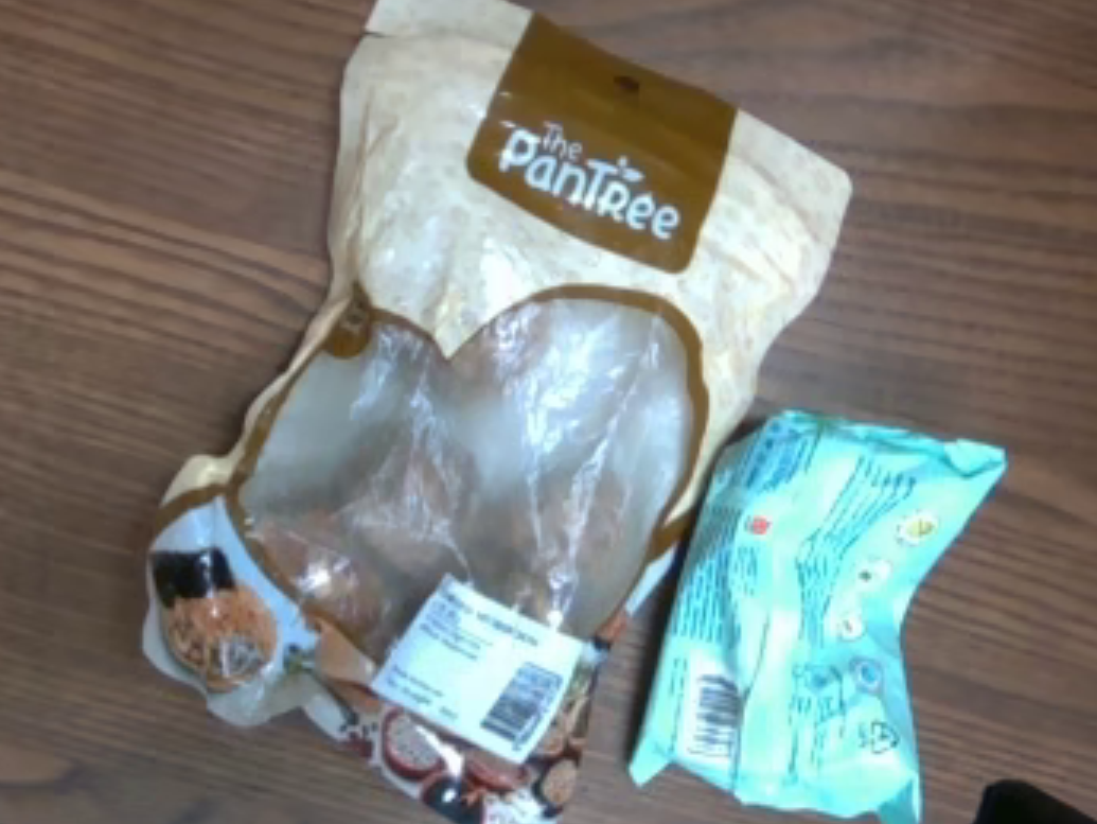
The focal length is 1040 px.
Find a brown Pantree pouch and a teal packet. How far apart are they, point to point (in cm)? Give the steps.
Brown Pantree pouch: at (408, 555), depth ≈ 27.6 cm
Teal packet: at (847, 501), depth ≈ 28.6 cm
Gap in the image plane ≈ 12.2 cm
Depth gap = 28.6 - 27.6 = 1.0 cm
Straight-line distance = sqrt(gap in the image plane^2 + depth gap^2) = sqrt(12.2^2 + 1.0^2) = 12.2 cm
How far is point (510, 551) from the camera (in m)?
0.28
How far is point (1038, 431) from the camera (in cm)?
32.8
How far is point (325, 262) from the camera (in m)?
0.31
